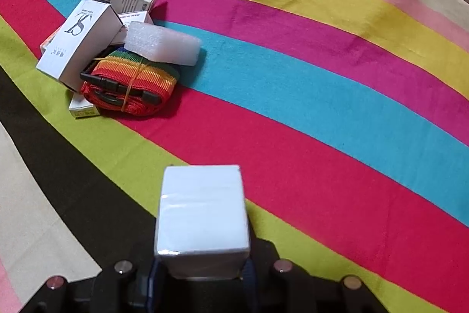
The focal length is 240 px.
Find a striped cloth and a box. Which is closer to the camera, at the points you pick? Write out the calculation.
Striped cloth: at (352, 86), depth: about 16.9 cm
Box: at (201, 226), depth: about 9.3 cm
Compare the depths: 9.3 < 16.9
Closer to the camera: box
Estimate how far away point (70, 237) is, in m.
0.132
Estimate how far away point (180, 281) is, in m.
0.113
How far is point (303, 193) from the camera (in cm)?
14.0
